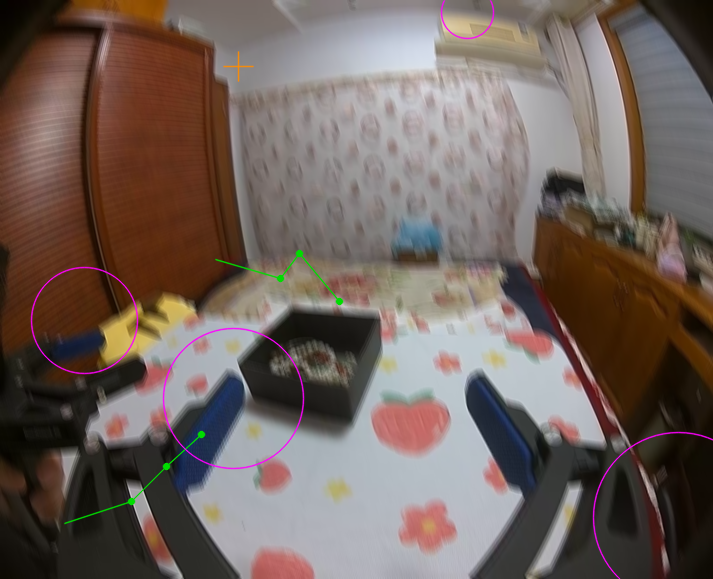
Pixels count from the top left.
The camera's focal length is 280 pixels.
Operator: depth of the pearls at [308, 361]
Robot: 0.32 m
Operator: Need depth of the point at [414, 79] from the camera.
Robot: 1.53 m
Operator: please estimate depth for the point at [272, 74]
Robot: 1.66 m
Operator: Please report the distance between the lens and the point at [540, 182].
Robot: 1.66 m
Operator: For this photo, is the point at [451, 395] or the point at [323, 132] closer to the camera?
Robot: the point at [451, 395]
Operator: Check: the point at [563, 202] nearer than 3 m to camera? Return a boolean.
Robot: true
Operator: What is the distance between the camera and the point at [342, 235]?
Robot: 2.19 m
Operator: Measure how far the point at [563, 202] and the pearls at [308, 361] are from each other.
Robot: 2.02 m
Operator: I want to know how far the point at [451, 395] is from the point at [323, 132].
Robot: 2.14 m
